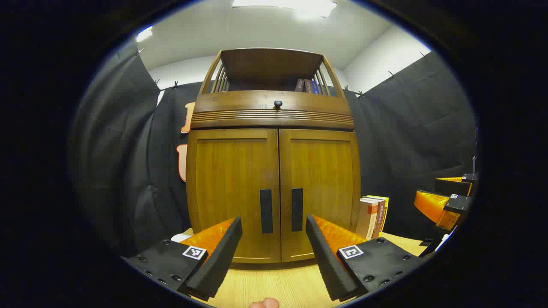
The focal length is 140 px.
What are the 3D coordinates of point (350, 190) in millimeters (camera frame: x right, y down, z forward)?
(253, 129, 383)

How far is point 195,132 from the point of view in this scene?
359 millimetres

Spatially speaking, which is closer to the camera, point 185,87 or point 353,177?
point 353,177

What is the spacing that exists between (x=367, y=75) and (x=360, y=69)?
26.1 centimetres

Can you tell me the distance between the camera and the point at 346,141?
1.338ft

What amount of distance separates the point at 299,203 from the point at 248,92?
42.6 centimetres

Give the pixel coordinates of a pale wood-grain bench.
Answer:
(278, 282)

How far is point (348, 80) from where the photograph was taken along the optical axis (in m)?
1.600

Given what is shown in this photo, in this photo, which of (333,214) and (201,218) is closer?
(201,218)

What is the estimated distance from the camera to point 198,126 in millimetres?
367

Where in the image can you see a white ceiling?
(265, 32)

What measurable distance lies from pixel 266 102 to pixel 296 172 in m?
0.266

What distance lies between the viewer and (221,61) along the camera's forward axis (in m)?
0.582

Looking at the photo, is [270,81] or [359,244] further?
[270,81]

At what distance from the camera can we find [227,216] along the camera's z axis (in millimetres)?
340

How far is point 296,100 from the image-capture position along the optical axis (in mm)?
421

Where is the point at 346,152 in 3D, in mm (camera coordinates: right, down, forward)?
(239, -12, 405)

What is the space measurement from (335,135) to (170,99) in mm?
1290

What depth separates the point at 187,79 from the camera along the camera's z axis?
100.8 cm
